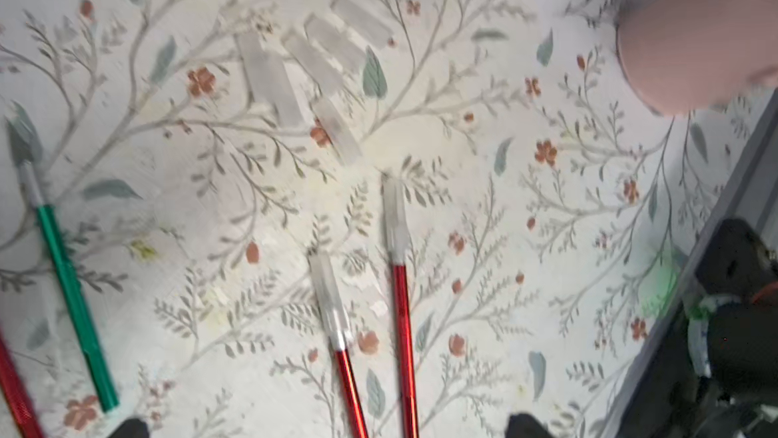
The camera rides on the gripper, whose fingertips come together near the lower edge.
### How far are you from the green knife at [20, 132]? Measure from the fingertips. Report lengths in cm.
Approx. 20.6 centimetres.

